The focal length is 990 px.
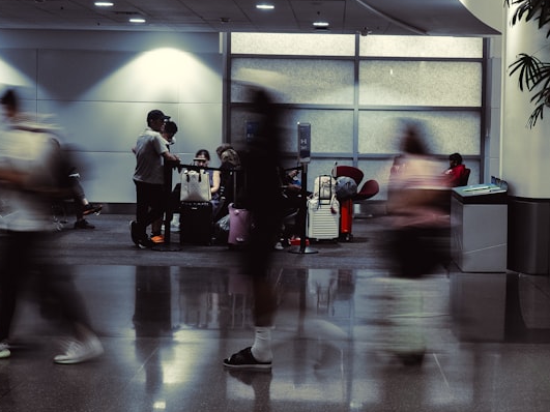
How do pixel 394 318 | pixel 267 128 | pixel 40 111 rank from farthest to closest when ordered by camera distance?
pixel 40 111
pixel 394 318
pixel 267 128

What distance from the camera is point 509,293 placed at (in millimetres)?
8420

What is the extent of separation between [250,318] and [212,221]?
16.5ft

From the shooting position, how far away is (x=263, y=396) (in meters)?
5.03

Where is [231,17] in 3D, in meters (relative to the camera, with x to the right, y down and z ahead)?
(-0.60, -2.64, 13.95)

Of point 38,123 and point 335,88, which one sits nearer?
point 38,123

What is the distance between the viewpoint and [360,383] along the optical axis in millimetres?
5305

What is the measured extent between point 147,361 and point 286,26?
33.7 ft

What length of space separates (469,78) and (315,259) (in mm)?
7576

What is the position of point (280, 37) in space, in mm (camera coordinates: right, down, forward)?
(93, -2887, 17081)

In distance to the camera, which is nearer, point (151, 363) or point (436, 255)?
point (151, 363)

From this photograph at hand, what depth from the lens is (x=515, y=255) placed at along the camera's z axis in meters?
9.82

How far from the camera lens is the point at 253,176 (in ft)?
17.3

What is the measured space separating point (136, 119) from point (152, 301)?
905 cm

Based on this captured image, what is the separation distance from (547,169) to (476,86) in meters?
7.91

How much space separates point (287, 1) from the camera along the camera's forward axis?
12.2 meters

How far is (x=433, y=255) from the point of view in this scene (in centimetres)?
720

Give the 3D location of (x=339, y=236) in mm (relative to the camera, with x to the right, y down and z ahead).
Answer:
(819, 390, 12635)

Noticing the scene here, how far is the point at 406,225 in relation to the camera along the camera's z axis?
710 cm

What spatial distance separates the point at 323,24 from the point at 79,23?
370cm

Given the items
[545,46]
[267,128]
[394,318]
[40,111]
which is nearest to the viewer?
[267,128]

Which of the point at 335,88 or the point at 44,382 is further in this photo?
the point at 335,88

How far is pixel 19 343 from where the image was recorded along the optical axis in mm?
6412
